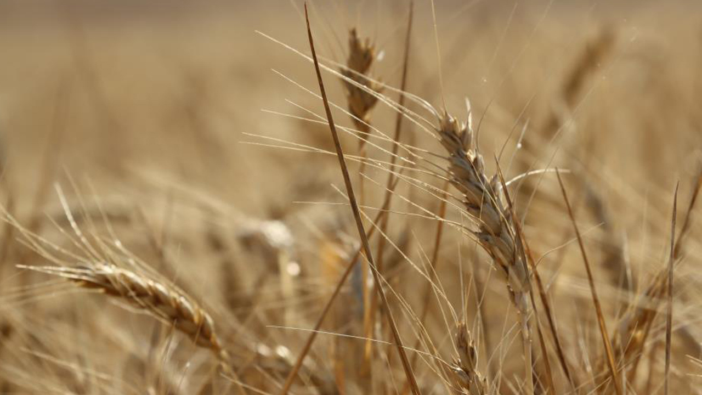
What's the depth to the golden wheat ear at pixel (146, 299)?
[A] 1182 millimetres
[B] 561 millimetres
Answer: B
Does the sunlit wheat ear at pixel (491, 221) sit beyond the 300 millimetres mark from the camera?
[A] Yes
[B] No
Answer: A
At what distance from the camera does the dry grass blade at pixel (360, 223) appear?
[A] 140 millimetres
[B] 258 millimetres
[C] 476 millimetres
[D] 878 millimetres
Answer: C
